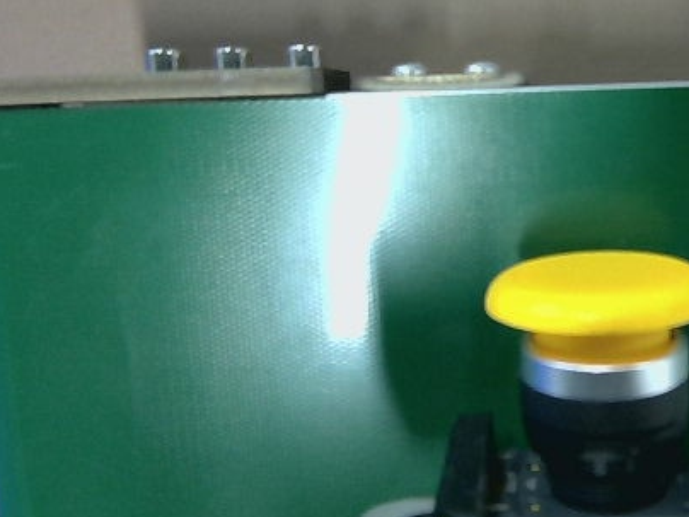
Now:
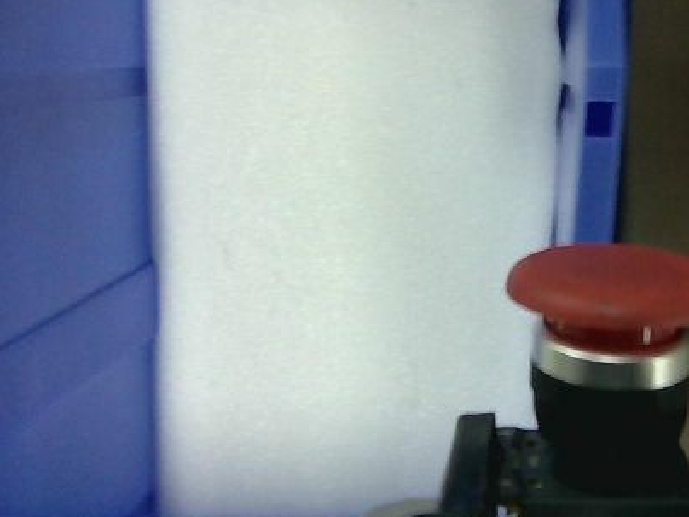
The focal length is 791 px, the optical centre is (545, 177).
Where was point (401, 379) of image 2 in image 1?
out of view
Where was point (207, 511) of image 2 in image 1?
out of view
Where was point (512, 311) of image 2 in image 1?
out of view
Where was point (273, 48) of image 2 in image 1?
out of view
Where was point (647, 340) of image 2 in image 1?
moved
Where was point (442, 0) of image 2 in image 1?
out of view
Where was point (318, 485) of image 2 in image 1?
out of view
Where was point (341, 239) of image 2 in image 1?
out of view
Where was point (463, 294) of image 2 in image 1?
out of view
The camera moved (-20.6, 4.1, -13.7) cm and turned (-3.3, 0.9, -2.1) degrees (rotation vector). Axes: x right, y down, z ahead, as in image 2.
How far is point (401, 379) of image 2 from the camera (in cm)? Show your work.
In image 1: out of view, so can't triangulate
Depth by eye ≈ 35.1 cm
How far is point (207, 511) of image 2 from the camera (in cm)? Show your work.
In image 1: out of view, so can't triangulate
Depth by eye ≈ 35.8 cm
